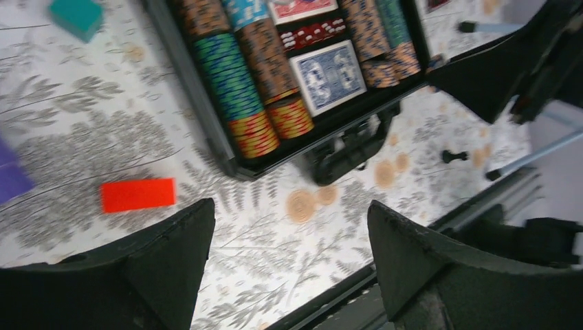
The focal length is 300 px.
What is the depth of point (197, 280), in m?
0.12
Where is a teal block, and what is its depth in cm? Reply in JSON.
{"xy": [78, 14], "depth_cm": 21.3}
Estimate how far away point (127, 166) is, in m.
0.25
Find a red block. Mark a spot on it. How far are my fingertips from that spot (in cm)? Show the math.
Where the fingertips would meet: pixel (288, 205), depth ≈ 14.9 cm
Red block: pixel (140, 194), depth ≈ 24.1 cm
Forward = object depth − fingertip depth = 24.1 − 14.9 = 9.2 cm
Right of the fingertips ≈ -12.3 cm
Down from the fingertips ≈ 0.3 cm
Total distance = √(forward² + right² + down²) = √(9.2² + (-12.3)² + 0.3²) = 15.4 cm
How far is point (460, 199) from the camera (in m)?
0.53
